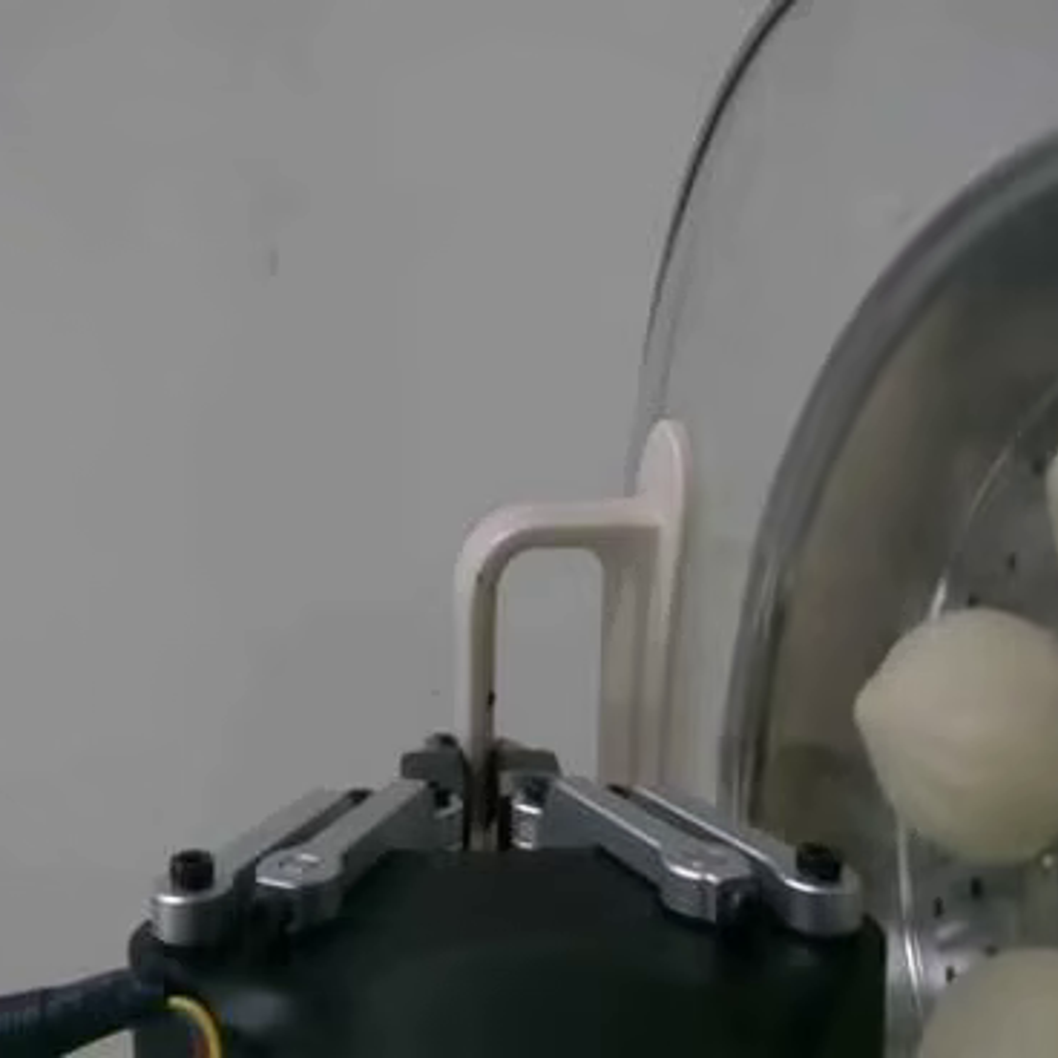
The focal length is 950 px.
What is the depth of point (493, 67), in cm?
52.8
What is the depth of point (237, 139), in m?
0.534
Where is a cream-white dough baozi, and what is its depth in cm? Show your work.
Position in the image: (970, 711)
Edge pixels: (926, 624), (1039, 850)
Size in the image = sqrt((1039 - 926)^2 + (850 - 624)^2) = 253 px
Physical size ≈ 7.2 cm
Depth = focal length * physical size / size in the image = 950 * 7.2 / 253 = 27.0 cm
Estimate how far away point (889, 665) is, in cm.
30.6
